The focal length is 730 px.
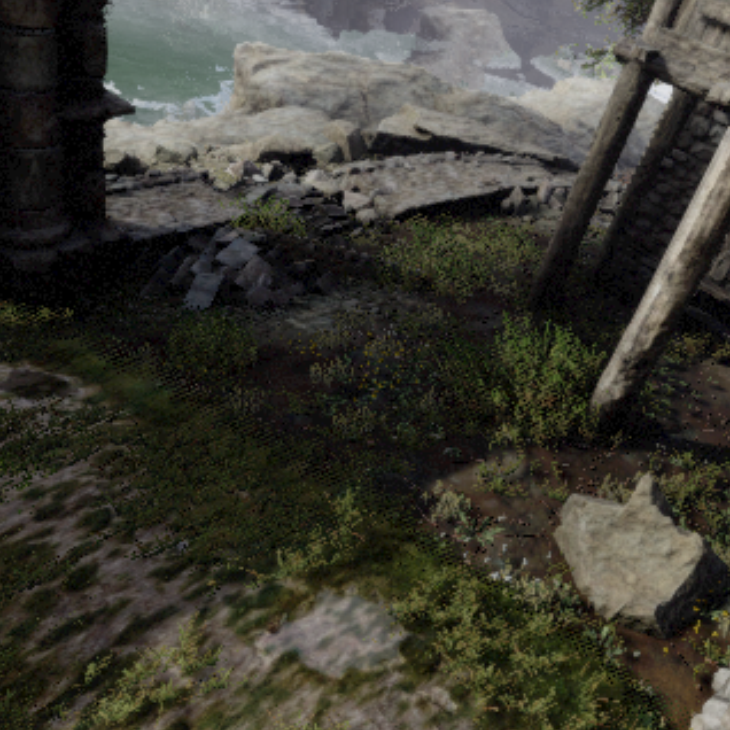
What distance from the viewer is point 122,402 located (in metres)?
7.39

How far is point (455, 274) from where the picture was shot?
35.4 feet

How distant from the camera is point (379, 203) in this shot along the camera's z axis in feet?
50.0

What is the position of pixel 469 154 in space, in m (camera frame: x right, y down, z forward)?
(2.70, -5.38, 18.24)

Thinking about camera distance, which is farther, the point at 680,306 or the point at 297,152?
the point at 297,152

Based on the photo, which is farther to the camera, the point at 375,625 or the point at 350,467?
the point at 350,467

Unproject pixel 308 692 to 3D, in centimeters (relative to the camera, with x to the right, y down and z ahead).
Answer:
(-29, 198, 480)

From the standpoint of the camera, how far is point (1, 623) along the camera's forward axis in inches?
205

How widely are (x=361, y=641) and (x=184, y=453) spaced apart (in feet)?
7.18

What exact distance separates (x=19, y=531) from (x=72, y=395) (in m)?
1.78

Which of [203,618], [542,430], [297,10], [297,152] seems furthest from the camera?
[297,10]

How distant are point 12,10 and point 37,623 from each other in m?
5.96

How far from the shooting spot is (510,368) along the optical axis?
800 cm

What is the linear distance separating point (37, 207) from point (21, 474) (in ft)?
13.2

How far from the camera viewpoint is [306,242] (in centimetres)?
1165

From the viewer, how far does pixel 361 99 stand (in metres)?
22.4

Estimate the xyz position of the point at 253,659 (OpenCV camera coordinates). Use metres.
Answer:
(-0.64, 1.83, 4.99)

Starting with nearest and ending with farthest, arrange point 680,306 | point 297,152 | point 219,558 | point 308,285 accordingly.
1. point 219,558
2. point 680,306
3. point 308,285
4. point 297,152

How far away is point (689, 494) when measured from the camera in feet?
23.4

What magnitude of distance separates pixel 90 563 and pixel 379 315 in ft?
18.2

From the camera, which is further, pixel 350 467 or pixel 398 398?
pixel 398 398

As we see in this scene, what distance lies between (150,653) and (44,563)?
39.7 inches

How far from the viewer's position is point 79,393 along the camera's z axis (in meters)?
7.45
